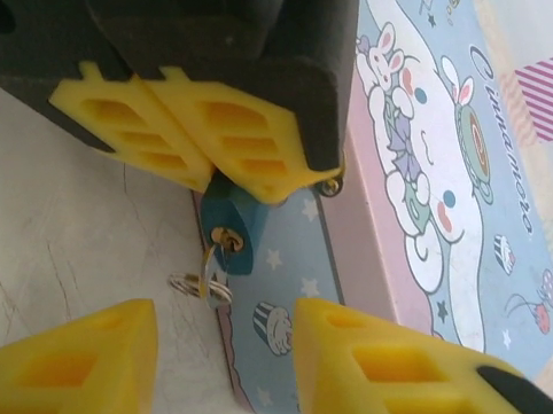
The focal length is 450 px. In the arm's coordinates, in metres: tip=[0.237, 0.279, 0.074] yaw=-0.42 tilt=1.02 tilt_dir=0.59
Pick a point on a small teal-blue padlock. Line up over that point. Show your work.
Small teal-blue padlock: at (228, 220)
Where the gripper would land: (90, 320)
Offset right in the picture: about 0.002 m
Offset up in the picture: about 0.022 m
Picture right, in the arm's axes = (cos(yaw), sin(yaw)) = (cos(-0.42), sin(-0.42)) = (0.913, -0.408)
Picture up, in the arm's axes = (-sin(yaw), cos(yaw)) = (0.408, 0.913)
Move = offset right * picture right + offset up * picture up = 0.002 * (0.913, -0.408) + 0.022 * (0.408, 0.913) = (0.011, 0.019) m
Target = tip + move = (0.237, 0.279) + (0.011, 0.019) = (0.248, 0.298) m
Distance to move = sqrt(0.011^2 + 0.019^2) = 0.022 m
Lined up to begin with (within 0.02 m)? 0.022 >= 0.02, so no
